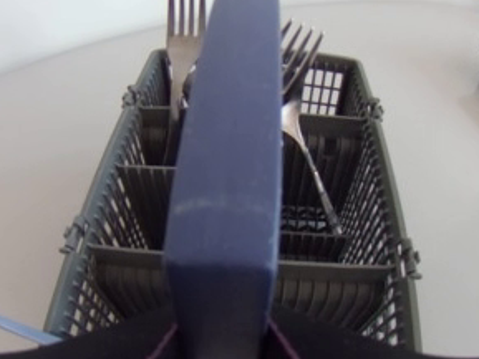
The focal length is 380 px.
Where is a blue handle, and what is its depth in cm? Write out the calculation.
Location: (229, 171)
Opposite edges: (174, 176), (280, 181)
Size in the image = sqrt((280 - 174)^2 + (181 - 176)^2) = 106 px
True size: about 1.7 cm
Depth = focal length * true size / size in the image = 380 * 1.7 / 106 = 6.1 cm
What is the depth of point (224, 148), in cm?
6.2
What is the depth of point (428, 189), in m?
0.316
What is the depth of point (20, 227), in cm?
30.8
